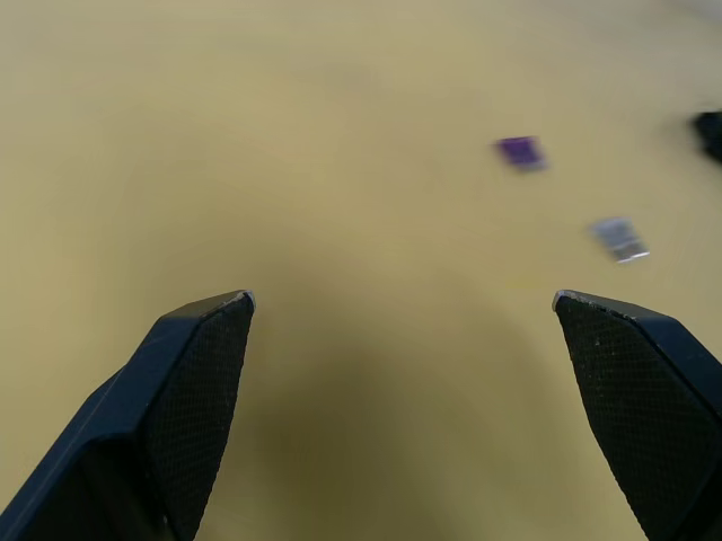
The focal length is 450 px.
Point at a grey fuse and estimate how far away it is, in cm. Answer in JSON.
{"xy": [619, 237], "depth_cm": 17.1}
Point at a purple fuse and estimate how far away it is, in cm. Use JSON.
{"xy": [519, 152], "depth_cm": 18.8}
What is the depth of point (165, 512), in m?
0.061
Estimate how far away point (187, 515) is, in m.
0.067
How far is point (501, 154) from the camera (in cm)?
18.4
